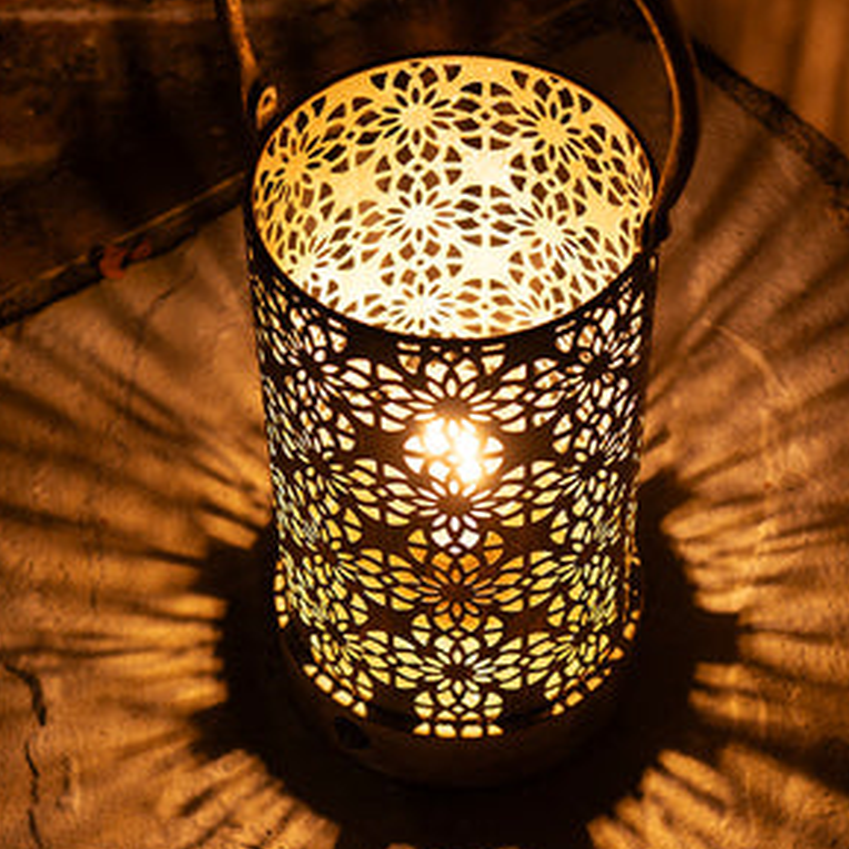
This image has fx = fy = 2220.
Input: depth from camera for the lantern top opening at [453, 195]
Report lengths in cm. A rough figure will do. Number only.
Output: 72
